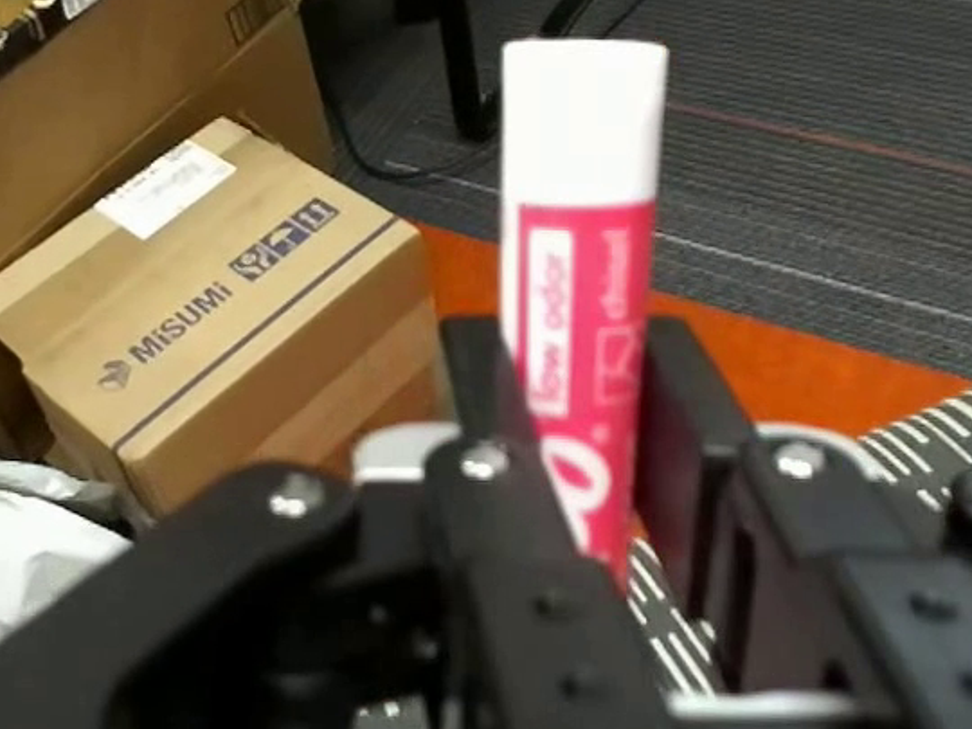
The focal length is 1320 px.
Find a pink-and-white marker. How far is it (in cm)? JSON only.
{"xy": [585, 87], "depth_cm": 14.7}
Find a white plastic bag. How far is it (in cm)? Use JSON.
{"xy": [9, 549], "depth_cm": 77.8}
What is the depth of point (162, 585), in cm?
10.7
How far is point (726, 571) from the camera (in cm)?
13.3
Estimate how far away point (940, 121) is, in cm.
122.4
